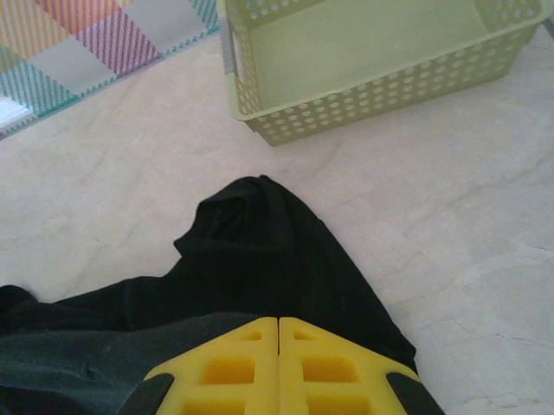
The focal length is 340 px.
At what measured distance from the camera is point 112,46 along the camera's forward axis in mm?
517

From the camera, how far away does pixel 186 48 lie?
0.522 meters

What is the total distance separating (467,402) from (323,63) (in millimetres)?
389

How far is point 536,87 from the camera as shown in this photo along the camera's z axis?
34.3 cm

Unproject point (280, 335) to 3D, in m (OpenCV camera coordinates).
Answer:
(0.002, 0.029, 0.078)

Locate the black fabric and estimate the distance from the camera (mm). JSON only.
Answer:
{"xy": [252, 251], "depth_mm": 358}

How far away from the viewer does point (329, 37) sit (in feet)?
1.422

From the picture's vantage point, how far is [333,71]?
0.417 m

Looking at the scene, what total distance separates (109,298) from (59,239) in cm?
15.0

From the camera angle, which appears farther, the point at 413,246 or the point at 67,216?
the point at 67,216

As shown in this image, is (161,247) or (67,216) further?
(67,216)

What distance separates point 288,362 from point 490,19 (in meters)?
0.438

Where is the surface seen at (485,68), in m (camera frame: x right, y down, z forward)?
(0.208, -0.137, 0.330)

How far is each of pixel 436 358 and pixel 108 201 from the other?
44.3 cm

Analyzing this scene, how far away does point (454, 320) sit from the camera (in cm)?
30.8

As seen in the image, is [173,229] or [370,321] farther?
[173,229]

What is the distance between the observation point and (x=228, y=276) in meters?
0.362

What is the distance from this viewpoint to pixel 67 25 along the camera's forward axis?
47.3 centimetres
